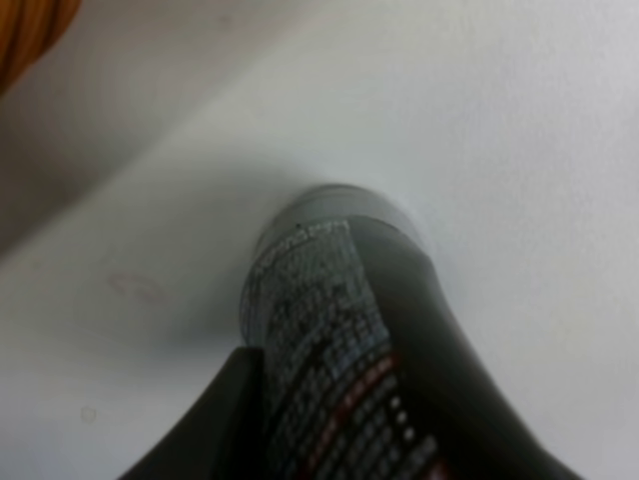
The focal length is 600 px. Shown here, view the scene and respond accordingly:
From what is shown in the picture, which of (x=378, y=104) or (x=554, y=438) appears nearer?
(x=378, y=104)

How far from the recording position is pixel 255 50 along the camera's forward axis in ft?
0.50

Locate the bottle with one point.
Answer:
(339, 301)

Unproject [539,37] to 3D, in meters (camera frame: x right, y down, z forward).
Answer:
(0.053, -0.049, 0.145)

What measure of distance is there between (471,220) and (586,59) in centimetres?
4.7

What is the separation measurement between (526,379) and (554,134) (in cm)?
7.1

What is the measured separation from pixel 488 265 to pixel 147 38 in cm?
10.7

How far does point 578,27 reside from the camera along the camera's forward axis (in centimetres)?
14.3

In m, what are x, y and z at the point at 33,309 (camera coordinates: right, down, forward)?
(-0.085, 0.020, 0.182)

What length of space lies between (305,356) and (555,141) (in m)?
0.10

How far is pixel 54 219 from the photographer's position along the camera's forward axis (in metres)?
0.17

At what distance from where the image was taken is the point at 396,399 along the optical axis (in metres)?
0.07

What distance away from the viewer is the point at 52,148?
0.540 ft

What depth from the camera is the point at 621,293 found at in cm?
16.5

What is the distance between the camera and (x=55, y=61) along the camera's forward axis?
0.513ft

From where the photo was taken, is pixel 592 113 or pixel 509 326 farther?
pixel 509 326

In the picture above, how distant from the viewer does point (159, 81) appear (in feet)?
0.51

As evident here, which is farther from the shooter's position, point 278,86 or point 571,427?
point 571,427
